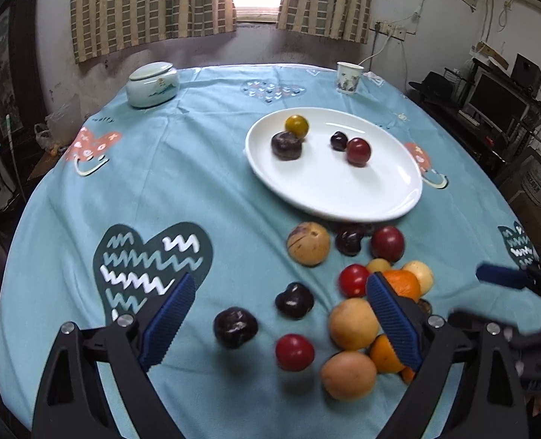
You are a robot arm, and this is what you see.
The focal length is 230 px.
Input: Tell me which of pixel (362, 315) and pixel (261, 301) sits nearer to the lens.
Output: pixel (362, 315)
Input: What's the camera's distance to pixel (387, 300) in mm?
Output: 89
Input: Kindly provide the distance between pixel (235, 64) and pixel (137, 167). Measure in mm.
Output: 1004
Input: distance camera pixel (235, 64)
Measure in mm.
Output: 992
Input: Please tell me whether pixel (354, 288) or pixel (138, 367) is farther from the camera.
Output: pixel (354, 288)
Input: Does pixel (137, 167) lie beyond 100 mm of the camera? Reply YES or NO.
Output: YES.
